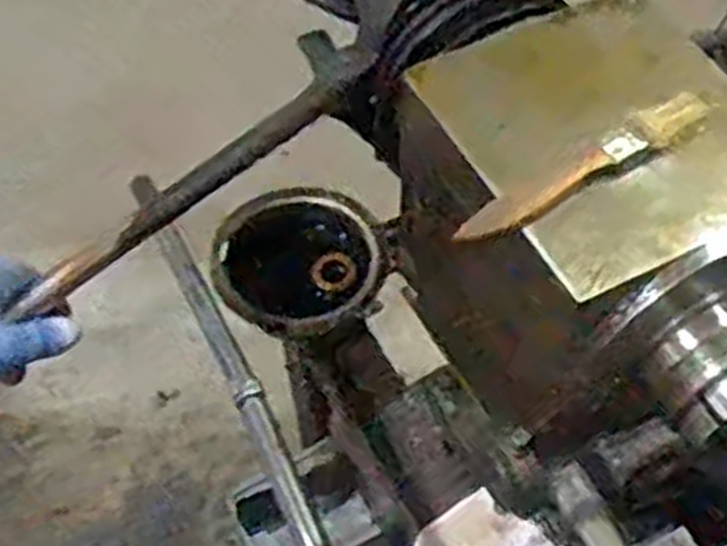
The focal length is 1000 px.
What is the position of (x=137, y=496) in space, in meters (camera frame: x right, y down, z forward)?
(-0.334, 0.331, 1.499)

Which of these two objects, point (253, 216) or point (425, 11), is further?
point (253, 216)

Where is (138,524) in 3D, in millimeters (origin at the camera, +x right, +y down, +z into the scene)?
(-328, 366, 1479)

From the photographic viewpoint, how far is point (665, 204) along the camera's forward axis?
1.601ft

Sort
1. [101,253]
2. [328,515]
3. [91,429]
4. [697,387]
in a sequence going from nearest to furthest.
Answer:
[697,387] → [101,253] → [328,515] → [91,429]

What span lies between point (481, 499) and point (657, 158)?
0.288m

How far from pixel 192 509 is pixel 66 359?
31.4 centimetres

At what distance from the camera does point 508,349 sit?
0.767m

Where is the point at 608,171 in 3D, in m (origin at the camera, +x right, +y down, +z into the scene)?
(0.121, -0.050, 0.491)

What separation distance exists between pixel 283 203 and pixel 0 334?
0.956ft

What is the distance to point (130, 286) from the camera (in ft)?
5.269

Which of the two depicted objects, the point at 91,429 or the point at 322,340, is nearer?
the point at 322,340

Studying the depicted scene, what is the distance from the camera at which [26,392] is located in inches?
61.43

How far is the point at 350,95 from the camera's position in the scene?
2.194 feet

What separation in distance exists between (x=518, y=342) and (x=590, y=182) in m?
0.296

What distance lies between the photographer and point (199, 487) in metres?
1.494

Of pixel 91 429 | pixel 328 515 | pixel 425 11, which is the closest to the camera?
pixel 425 11

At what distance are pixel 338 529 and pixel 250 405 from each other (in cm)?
21.1

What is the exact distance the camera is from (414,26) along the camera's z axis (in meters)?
0.662

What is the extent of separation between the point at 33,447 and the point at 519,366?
1.014 m

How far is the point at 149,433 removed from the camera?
1549 millimetres

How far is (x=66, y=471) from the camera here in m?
1.531

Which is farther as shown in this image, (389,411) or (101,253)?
(389,411)
